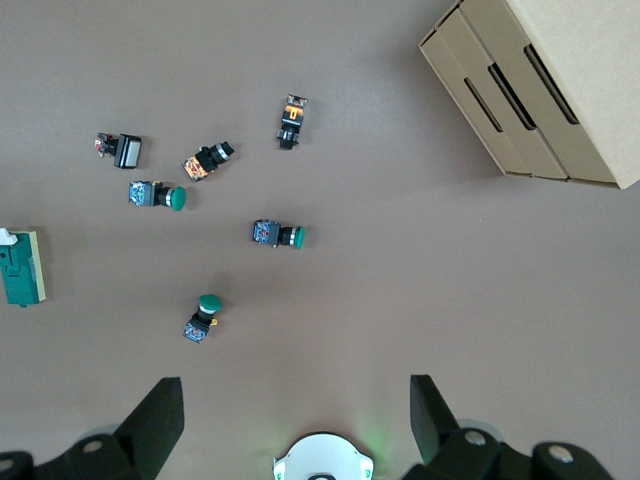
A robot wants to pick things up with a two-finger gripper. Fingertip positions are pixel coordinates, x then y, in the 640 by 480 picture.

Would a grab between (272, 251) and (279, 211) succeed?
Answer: Yes

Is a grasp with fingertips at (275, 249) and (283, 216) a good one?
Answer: Yes

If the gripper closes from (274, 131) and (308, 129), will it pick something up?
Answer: Yes

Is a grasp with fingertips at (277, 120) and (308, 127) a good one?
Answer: Yes

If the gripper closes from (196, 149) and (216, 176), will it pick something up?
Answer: Yes

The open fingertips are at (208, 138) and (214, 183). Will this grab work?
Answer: Yes

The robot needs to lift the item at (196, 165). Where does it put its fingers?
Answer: [[199, 144], [223, 173]]

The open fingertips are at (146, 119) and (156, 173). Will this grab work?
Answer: No

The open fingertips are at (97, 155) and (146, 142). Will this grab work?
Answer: Yes

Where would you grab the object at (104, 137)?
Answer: [[120, 177], [127, 122]]

